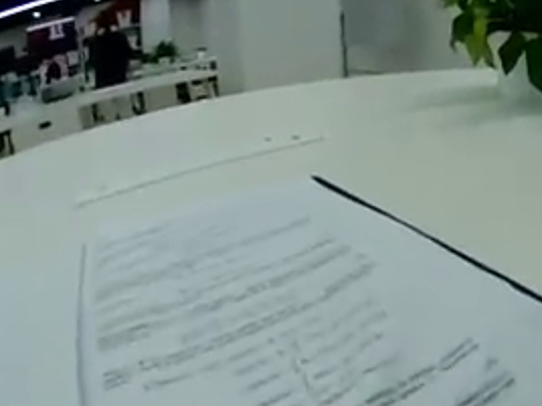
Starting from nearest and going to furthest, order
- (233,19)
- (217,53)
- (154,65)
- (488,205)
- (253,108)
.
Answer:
(488,205) → (253,108) → (233,19) → (217,53) → (154,65)

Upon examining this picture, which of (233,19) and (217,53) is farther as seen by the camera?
(217,53)

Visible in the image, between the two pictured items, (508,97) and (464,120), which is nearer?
(464,120)

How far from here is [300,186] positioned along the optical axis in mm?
324

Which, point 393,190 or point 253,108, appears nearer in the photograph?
point 393,190

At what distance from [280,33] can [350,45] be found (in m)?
1.084

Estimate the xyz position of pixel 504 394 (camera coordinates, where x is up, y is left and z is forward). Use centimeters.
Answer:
(-6.2, -7.2, 11.1)

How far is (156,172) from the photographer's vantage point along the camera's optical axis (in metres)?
0.460

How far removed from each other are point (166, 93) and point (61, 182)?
14.538ft

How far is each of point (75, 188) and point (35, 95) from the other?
11.498 ft

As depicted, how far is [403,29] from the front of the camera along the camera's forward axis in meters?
2.936

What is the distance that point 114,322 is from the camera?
0.629ft

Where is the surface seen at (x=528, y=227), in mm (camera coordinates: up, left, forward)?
(-14, -160, 231)

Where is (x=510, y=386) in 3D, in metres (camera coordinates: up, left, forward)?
(-0.061, -0.076, 0.113)

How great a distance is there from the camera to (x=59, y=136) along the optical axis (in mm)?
2014

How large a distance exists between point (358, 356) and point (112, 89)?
2553 mm

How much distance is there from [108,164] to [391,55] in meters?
3.040

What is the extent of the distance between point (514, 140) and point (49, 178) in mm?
608

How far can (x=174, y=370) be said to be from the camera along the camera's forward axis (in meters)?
0.154

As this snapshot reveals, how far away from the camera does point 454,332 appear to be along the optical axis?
0.145 m

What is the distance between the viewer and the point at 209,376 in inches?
5.82

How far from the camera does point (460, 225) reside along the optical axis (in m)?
0.248

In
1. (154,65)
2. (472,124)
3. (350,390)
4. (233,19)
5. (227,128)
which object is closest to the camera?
(350,390)
